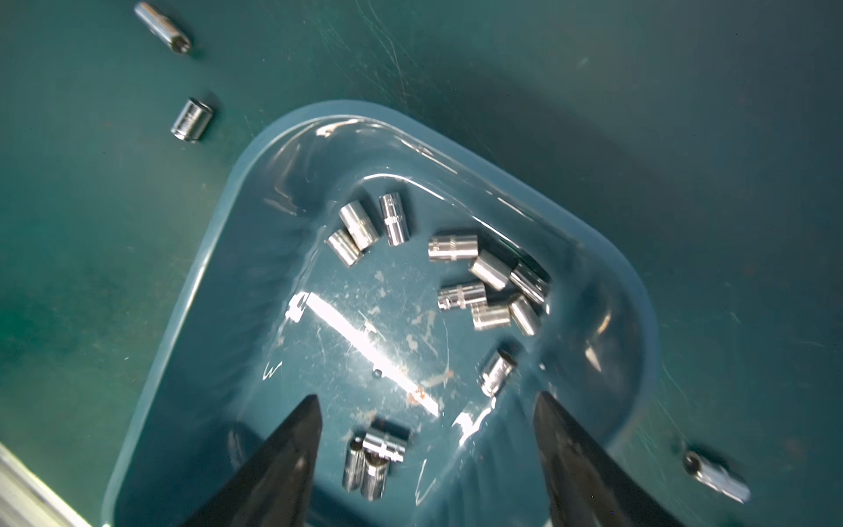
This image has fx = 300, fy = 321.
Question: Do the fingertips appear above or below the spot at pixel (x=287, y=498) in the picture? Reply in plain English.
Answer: The fingertips appear above the spot at pixel (x=287, y=498) in the picture.

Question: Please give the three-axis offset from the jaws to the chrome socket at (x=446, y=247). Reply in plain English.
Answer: To get to the chrome socket at (x=446, y=247): 1.3 cm right, 2.2 cm up and 7.8 cm forward.

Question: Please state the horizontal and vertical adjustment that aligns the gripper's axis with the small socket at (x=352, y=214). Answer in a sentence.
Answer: The offset is 3.7 cm left and 3.5 cm up.

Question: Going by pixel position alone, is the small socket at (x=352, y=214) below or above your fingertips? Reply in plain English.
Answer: In the frame, the small socket at (x=352, y=214) is above the fingertips.

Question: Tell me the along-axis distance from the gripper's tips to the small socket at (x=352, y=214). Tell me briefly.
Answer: 8.7 cm from the fingertips.

